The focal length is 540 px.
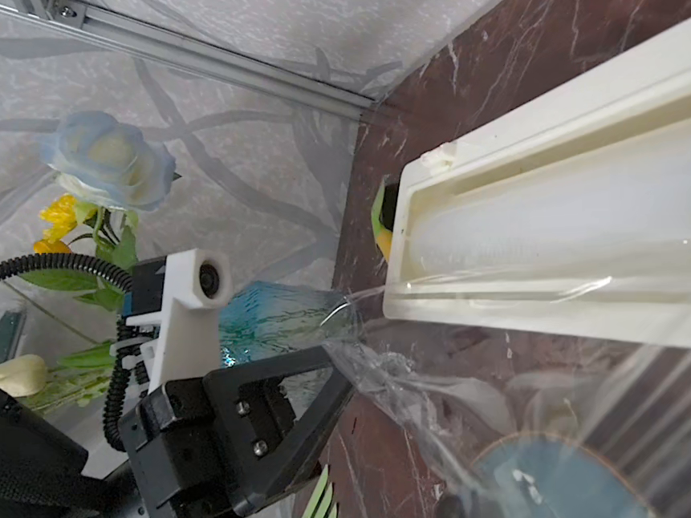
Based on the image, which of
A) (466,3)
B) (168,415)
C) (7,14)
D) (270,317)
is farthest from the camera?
(7,14)

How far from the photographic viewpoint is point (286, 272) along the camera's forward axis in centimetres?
78.6

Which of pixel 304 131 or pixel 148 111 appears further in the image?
pixel 304 131

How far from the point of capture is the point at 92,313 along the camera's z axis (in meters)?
0.65

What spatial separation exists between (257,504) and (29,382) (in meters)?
0.38

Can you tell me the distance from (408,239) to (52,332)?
0.46m

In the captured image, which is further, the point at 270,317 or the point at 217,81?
the point at 217,81

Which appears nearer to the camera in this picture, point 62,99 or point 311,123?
point 62,99

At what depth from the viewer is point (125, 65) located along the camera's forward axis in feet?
2.41

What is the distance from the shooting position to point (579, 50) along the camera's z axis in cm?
30.5

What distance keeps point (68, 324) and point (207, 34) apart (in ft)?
1.13

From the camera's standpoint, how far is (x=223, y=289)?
1.145ft

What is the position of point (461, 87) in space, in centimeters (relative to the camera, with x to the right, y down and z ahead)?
(10.4, -14.3, 46.1)

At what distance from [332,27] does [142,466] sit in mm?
475

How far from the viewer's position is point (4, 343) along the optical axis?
1.989 ft

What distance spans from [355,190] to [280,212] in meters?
0.12

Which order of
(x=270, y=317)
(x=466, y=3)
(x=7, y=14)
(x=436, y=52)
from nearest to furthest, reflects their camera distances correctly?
(x=466, y=3), (x=436, y=52), (x=270, y=317), (x=7, y=14)

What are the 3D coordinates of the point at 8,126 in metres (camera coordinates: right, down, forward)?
(-0.372, -0.146, 0.707)

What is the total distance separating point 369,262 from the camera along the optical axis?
0.62 m

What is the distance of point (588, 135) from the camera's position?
0.619 feet

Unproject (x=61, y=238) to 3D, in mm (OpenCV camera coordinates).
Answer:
(-259, -22, 586)

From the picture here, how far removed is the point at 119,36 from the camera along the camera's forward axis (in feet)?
2.34

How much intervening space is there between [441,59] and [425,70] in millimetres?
38
